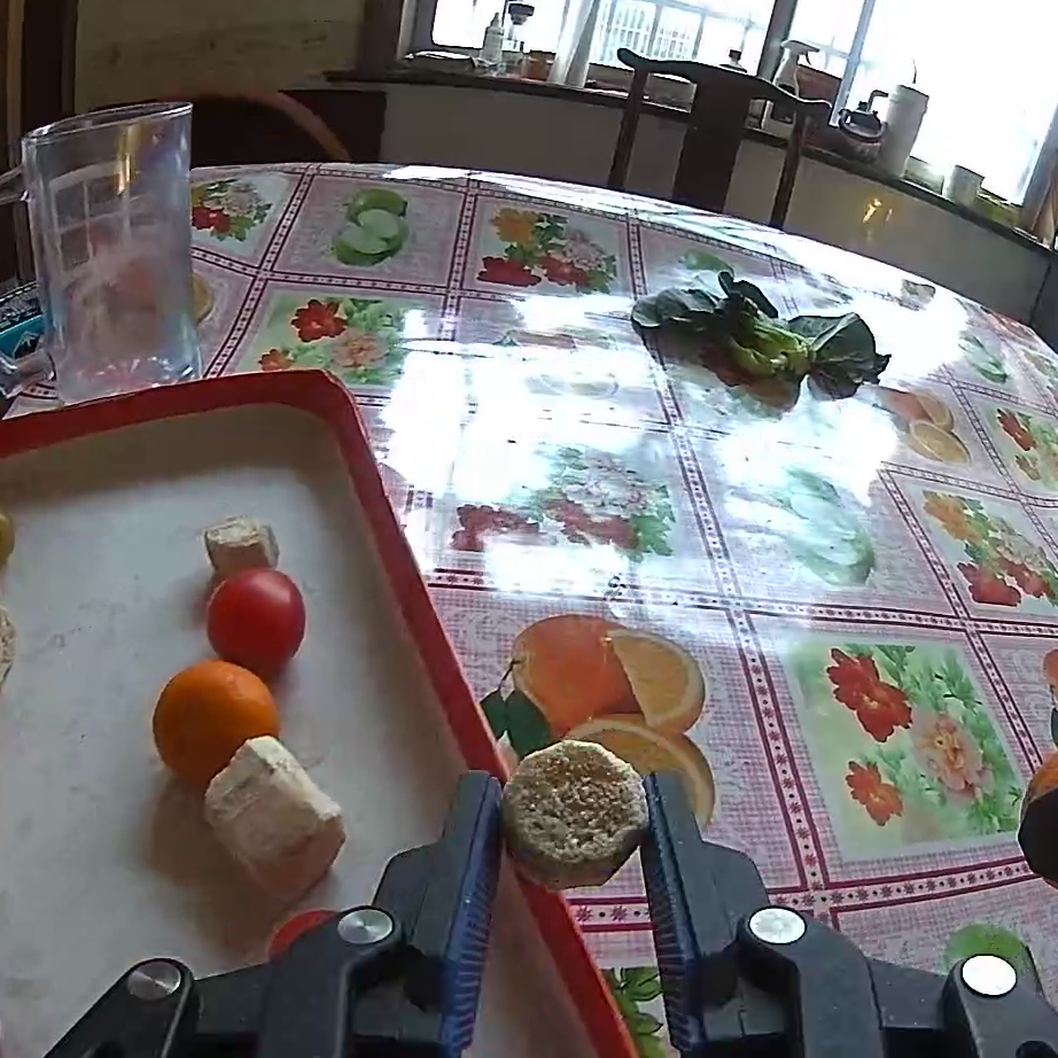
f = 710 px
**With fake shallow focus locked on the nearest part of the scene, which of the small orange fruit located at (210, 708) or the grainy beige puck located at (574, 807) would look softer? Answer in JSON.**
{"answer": "the small orange fruit"}

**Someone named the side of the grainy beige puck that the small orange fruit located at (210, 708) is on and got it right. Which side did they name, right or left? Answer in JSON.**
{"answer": "left"}

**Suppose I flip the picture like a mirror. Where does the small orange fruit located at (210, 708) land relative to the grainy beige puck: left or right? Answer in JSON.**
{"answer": "right"}

